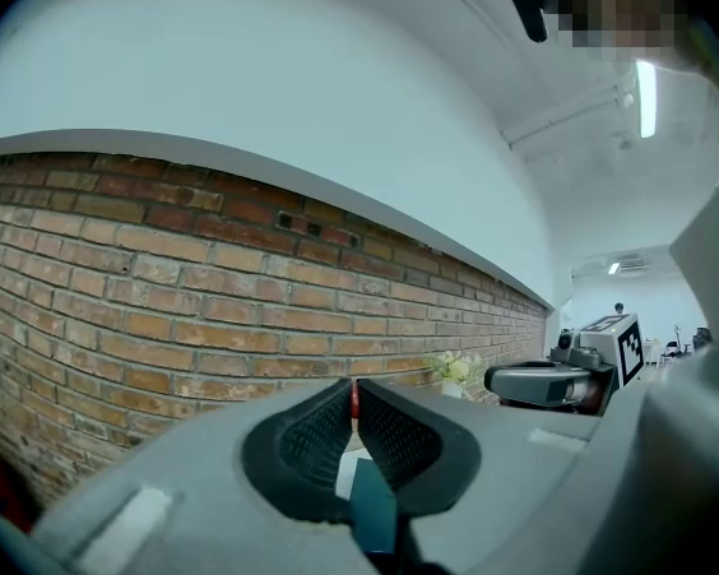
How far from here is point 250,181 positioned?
0.395 metres

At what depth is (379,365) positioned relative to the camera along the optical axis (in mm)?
554

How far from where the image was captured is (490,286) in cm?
97.9

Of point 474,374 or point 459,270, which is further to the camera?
point 459,270

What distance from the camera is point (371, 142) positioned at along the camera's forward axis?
41.2cm

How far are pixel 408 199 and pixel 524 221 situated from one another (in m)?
1.203

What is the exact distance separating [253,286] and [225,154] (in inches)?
10.89

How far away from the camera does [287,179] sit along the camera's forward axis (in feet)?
1.167

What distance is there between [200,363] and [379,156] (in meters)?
0.630

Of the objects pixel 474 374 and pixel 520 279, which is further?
pixel 520 279

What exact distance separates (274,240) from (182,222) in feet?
0.707

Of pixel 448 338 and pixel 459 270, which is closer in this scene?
pixel 448 338

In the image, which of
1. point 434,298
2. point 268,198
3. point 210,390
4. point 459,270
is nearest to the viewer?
point 210,390

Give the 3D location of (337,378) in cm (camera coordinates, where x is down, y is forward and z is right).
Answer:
(24.2, 48.2, -5.8)

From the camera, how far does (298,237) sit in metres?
0.454

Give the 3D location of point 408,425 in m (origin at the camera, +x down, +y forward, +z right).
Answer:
(0.052, 0.062, 0.019)

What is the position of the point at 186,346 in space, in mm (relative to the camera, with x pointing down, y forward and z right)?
(125, 309, -360)

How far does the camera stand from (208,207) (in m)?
0.345

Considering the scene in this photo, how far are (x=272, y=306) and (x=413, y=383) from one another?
0.531 meters

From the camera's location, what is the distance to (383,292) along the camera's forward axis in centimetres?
57.8

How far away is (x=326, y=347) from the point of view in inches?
18.69

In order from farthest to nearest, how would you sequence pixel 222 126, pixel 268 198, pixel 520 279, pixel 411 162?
pixel 520 279 → pixel 411 162 → pixel 268 198 → pixel 222 126

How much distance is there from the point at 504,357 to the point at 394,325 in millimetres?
1044
